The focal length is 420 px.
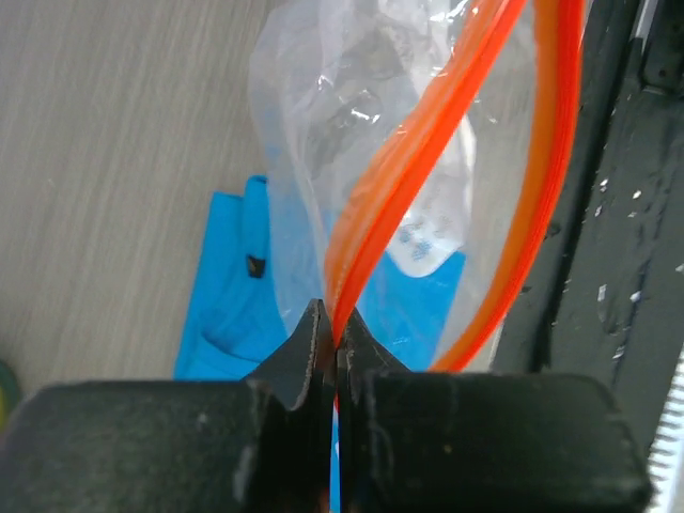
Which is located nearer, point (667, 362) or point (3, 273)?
point (667, 362)

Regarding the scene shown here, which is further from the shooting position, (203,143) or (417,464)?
(203,143)

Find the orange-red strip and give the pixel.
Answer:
(417, 160)

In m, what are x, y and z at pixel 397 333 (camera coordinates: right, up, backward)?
(0.045, -0.062, -0.347)

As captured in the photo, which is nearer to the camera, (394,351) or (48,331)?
(394,351)

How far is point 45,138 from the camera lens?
39.7 cm

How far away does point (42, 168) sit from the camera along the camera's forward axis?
39.6cm

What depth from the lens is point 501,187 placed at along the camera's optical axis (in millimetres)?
365

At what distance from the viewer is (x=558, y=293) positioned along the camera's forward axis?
36.2cm

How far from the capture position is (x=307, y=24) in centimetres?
35.8

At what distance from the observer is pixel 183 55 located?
0.39m

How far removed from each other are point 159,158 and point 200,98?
0.220ft

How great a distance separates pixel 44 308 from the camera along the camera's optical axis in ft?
1.28

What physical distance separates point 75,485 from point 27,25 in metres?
0.53

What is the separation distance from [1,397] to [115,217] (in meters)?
0.18

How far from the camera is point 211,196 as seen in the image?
382 millimetres

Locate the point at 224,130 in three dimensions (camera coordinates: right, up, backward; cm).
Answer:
(-10.8, 11.7, -38.4)

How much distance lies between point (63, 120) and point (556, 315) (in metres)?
0.49
